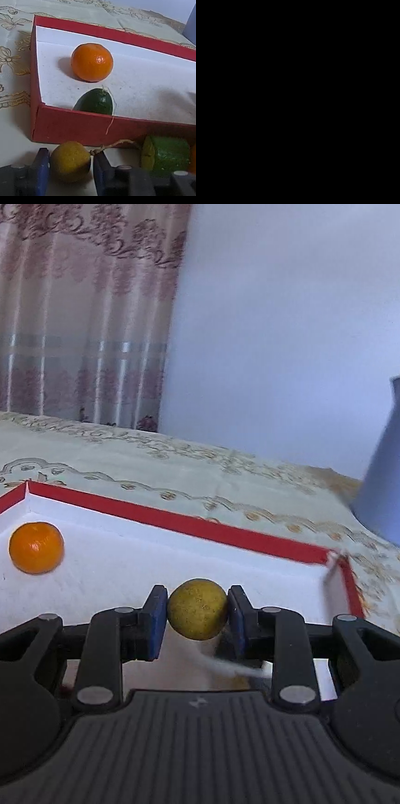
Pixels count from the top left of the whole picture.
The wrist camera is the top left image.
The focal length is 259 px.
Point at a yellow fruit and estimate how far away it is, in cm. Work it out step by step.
Location: (70, 161)
Edge pixels: (70, 183), (71, 141)
Span in the image = sqrt((71 - 70)**2 + (183 - 141)**2) = 42 px
Physical span ~ 2.5 cm
Depth = focal length * physical span / span in the image = 259 * 2.5 / 42 = 15.4 cm
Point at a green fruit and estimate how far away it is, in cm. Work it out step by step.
Location: (95, 102)
Edge pixels: (80, 98), (113, 102)
Span in the image = sqrt((113 - 80)**2 + (102 - 98)**2) = 33 px
Physical span ~ 2.4 cm
Depth = focal length * physical span / span in the image = 259 * 2.4 / 33 = 18.8 cm
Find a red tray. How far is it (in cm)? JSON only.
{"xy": [80, 126], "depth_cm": 17.3}
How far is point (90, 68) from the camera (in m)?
0.255
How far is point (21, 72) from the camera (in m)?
0.255
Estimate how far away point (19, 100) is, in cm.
21.7
